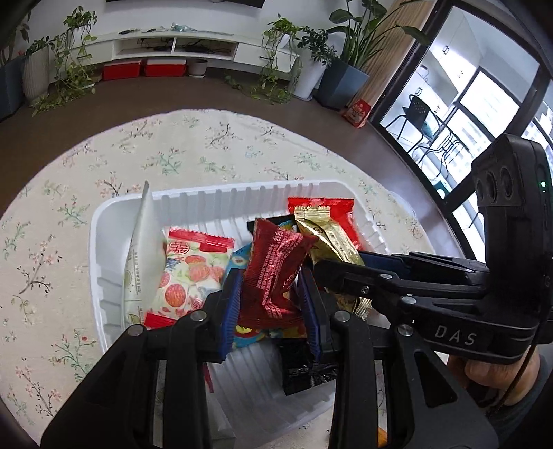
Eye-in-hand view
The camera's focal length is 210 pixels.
Operator: Please report the distance between the lens and the surface at (x=160, y=201). Tell me briefly.
Robot: The surface at (x=160, y=201) is at a depth of 0.5 ft.
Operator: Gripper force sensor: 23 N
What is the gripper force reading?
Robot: The gripper force reading is 23 N.
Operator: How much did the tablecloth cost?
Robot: Can't tell from the photo.
Operator: What's the camera depth reading for the surface at (x=293, y=53)? Use a full sentence.
Robot: Looking through the camera, the surface at (x=293, y=53) is about 4.6 ft away.
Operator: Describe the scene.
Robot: A black gripper holds a shiny dark red packet above a white plastic bin of colourful snack or sweet wrappers, on a table with a floral cloth. Another black device reaches in from the right, with a person's hand near it. Behind are a brown floor, a low white unit, green potted plants and a large window or glass door.
Operator: Less than 10 ft between the lens and the brown floor at (x=214, y=93)?
Robot: Yes.
Operator: Which has the larger depth value, the surface at (x=317, y=371) or the low white media console at (x=194, y=45)? Use a full sentence.
Robot: Given the surface at (x=317, y=371) and the low white media console at (x=194, y=45), the farther one from the lens is the low white media console at (x=194, y=45).
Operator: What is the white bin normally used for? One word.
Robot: Storage
